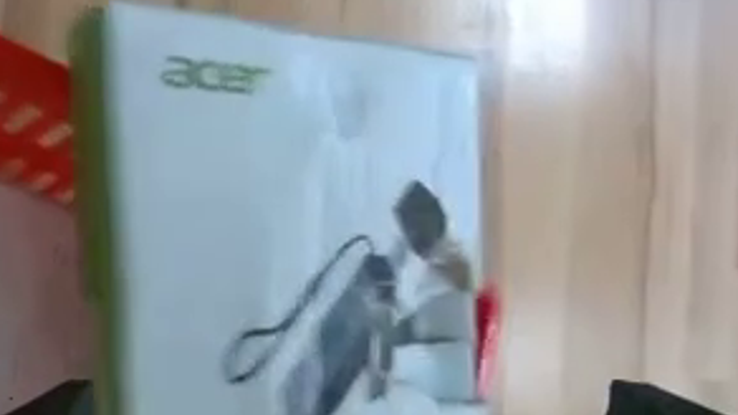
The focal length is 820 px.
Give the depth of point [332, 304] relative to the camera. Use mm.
144 mm

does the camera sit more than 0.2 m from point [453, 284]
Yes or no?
no

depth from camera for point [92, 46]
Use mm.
121 mm

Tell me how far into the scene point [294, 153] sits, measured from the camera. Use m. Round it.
0.14 m

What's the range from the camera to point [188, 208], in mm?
127 mm

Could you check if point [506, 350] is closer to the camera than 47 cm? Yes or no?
yes

